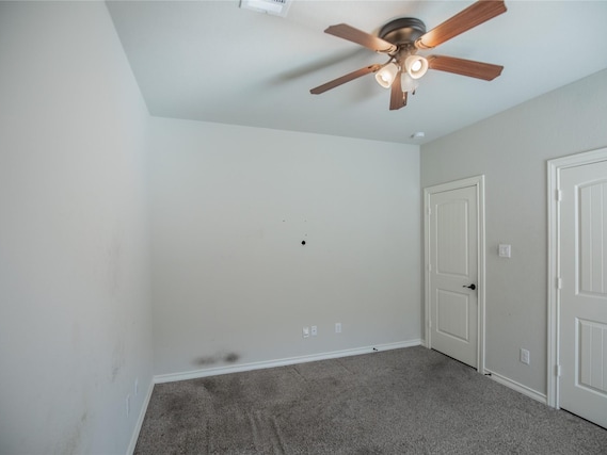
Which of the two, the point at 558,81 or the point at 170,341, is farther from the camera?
the point at 170,341

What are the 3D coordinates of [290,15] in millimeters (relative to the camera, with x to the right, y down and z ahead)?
(-70, -1178, 1616)

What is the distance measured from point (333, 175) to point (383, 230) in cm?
99

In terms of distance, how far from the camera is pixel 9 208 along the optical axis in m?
0.86

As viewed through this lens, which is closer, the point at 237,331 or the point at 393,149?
the point at 237,331

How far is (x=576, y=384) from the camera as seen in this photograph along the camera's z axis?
90.9 inches

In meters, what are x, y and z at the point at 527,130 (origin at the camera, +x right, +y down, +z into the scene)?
(2.07, -0.90, 2.65)

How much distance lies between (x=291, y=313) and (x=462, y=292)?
78.2 inches

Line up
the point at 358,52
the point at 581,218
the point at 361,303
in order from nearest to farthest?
the point at 358,52
the point at 581,218
the point at 361,303

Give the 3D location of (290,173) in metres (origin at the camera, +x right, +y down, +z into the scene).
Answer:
(-0.15, -0.64, 3.43)

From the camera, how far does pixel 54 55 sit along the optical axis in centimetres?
107

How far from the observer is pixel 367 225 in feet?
12.3

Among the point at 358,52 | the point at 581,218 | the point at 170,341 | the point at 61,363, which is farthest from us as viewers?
the point at 170,341

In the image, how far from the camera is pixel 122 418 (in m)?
1.81

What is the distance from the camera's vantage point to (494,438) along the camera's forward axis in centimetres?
210

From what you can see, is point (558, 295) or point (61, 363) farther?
point (558, 295)

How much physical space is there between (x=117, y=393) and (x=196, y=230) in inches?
64.7

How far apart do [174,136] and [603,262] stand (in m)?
3.90

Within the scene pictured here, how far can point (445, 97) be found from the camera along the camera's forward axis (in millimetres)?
2553

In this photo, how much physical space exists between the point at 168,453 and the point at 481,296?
3112 millimetres

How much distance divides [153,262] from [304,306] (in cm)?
170

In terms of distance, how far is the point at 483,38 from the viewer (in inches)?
70.4

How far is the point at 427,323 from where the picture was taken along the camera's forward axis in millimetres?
3822
